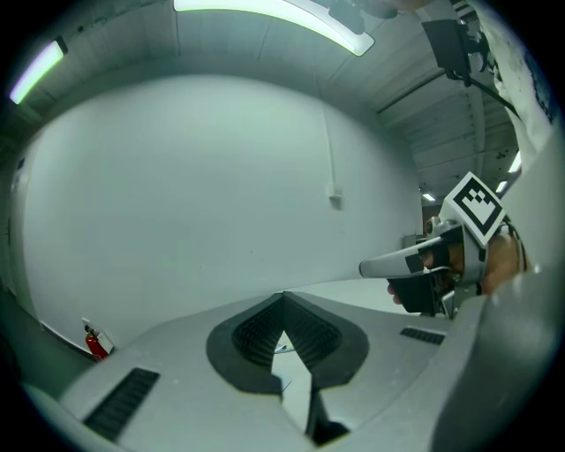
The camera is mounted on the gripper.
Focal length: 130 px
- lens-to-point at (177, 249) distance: 21.1 in
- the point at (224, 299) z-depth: 23.4 in
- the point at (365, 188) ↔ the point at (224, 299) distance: 49.7 in
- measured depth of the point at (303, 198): 30.3 in
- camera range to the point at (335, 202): 33.5 in
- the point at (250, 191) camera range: 26.2 in
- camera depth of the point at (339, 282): 30.6 in
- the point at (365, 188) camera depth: 38.5 in
